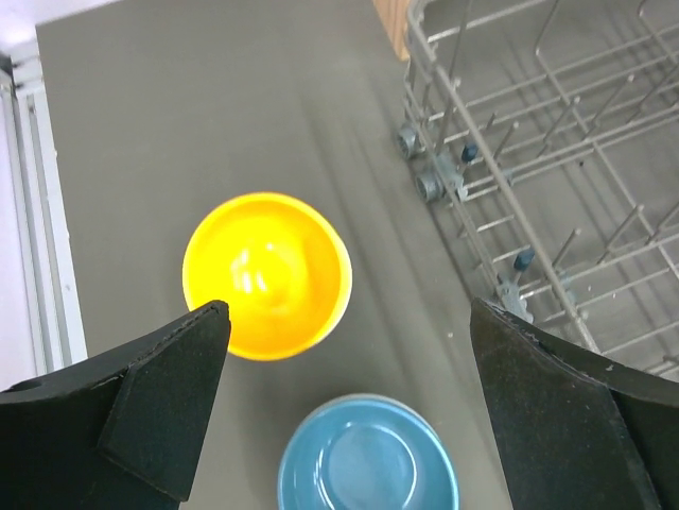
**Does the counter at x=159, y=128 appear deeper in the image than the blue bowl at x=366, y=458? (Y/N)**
Y.

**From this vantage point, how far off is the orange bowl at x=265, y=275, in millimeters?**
308 millimeters.

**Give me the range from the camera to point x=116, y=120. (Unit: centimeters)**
43.4 centimeters.

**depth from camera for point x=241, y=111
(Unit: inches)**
16.8 inches.

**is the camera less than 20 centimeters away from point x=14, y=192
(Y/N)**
N.

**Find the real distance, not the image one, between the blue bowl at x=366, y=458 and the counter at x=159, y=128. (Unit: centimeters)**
37.2 centimeters.

